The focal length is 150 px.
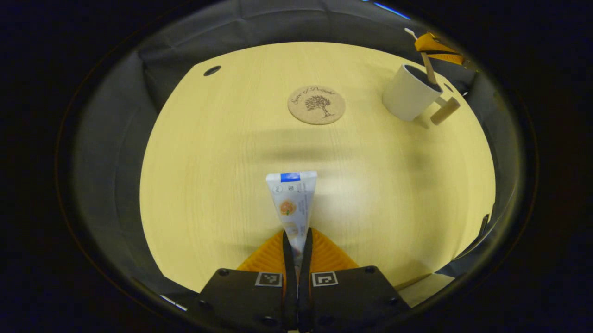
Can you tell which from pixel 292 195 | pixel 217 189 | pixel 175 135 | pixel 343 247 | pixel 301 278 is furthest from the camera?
pixel 175 135

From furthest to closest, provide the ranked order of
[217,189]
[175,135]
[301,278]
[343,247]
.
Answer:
1. [175,135]
2. [217,189]
3. [343,247]
4. [301,278]

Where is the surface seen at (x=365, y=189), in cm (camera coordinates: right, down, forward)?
(9.3, 3.3, 18.1)

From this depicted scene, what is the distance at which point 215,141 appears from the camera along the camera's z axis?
0.204m

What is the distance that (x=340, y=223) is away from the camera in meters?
0.169

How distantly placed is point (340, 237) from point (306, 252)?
9.0 cm

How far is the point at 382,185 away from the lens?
0.181m

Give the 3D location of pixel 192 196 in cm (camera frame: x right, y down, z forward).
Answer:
(-15.9, 5.0, 17.9)

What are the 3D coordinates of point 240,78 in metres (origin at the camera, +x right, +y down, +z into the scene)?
(-0.123, -0.222, 0.248)

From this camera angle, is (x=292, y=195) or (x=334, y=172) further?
(x=334, y=172)

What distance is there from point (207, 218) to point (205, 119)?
193 millimetres

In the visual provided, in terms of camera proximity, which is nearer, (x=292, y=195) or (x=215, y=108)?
(x=292, y=195)

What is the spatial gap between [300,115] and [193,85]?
33.1 cm

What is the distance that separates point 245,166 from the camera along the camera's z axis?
0.192m

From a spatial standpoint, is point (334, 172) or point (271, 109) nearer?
point (334, 172)

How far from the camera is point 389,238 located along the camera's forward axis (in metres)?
0.158

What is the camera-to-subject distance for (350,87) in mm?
233

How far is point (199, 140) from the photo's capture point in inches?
8.09

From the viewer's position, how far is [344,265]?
0.073 m

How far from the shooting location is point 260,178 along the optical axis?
187mm

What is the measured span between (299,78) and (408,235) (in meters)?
0.373

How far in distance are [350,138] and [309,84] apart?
0.145 metres

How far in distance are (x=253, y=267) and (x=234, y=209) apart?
11.7 centimetres
